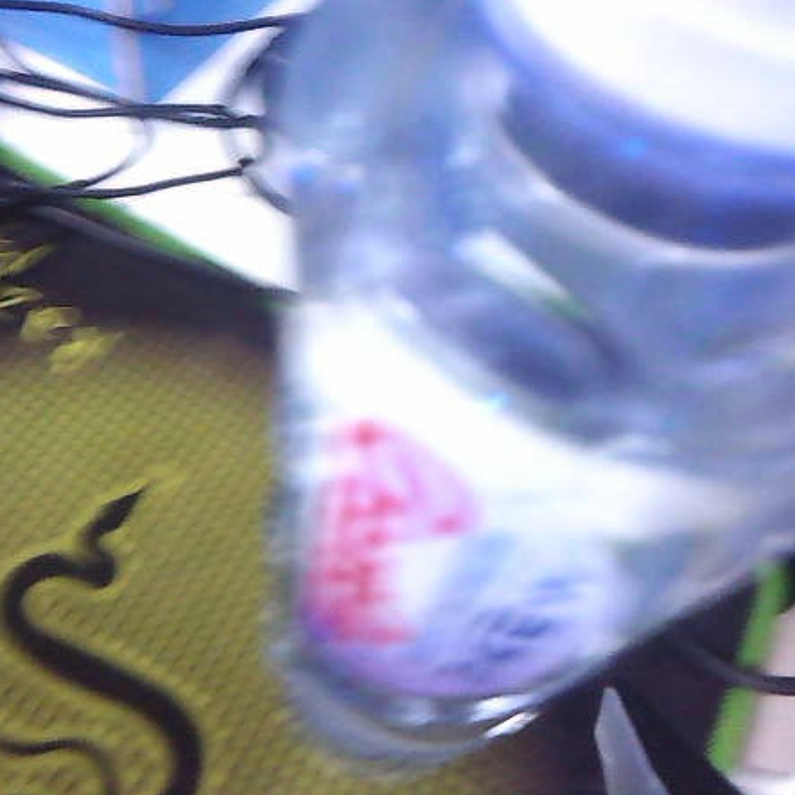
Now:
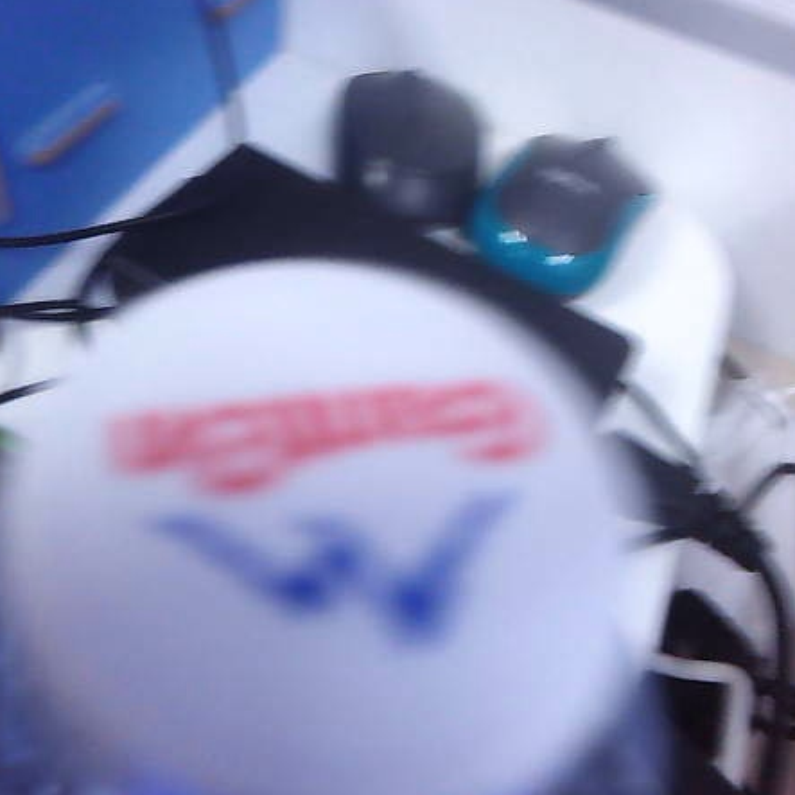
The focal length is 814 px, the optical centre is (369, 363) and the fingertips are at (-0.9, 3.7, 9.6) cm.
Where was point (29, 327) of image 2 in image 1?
[178, 130]
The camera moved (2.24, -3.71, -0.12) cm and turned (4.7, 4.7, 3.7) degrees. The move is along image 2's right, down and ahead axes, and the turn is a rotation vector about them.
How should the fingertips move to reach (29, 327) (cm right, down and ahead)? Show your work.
In image 1: (178, 130)
Lens distortion: small
Corrected for the turn = (178, 130) rotated by (-4.7, -4.7, -3.7) degrees = (98, 211)
Shift in y = 211 - 327 = -116 px
Pixels from centre = 211 - 363 = -152 px
Depth = (focal length * move down - pixels from centre * move ahead) / shift = (814 * (-3.71) - (-152) * (-0.12)) / (-116) = (-3019.94 - 18.24) / (-116) = -3038.18 / (-116) = 26.2 cm
Right of the camera = (x - centre x) * depth / focal length = (29 - 369) * 26.2 / 814 = -10.9 cm
Down from the camera = (y - centre y) * depth / focal length = (327 - 363) * 26.2 / 814 = -1.2 cm
From the fingertips = (right, down, depth) - fingertips = (-10.9, -1.2, 26.2) - (-0.9, 3.7, 9.6) = (-10.0, -4.9, 16.6) cm
Between the fingers? no
